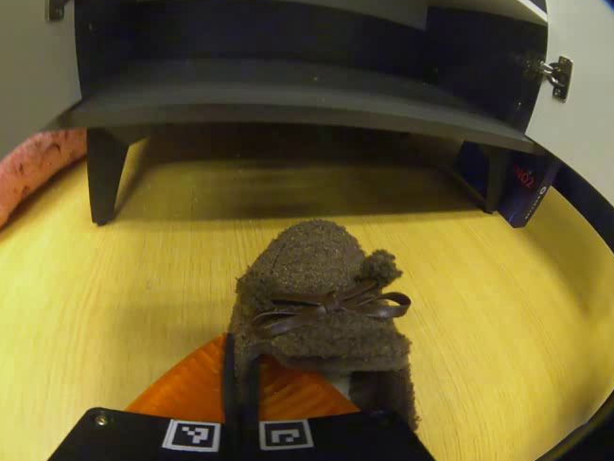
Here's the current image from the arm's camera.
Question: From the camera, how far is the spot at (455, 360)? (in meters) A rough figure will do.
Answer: The camera is 0.19 meters from the spot at (455, 360).

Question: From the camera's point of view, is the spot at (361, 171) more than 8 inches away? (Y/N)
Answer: Y

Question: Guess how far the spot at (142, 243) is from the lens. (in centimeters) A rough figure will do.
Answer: It's 21 centimeters away.

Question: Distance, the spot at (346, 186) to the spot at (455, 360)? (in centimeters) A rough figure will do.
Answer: About 23 centimeters.

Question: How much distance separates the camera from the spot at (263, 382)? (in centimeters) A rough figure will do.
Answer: Depth: 10 centimeters.

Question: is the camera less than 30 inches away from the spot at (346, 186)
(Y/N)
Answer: Y

